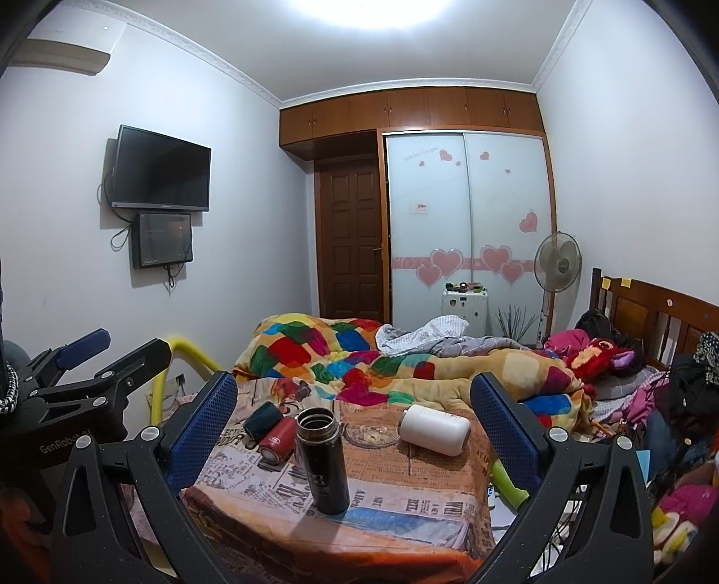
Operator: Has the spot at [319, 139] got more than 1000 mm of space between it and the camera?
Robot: yes
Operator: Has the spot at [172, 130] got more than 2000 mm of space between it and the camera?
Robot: no
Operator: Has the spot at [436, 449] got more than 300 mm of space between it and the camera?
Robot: yes
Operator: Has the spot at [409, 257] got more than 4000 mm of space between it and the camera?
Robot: no
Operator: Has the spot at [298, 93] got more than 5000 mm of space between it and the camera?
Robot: no
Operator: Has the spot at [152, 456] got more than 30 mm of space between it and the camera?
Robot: yes
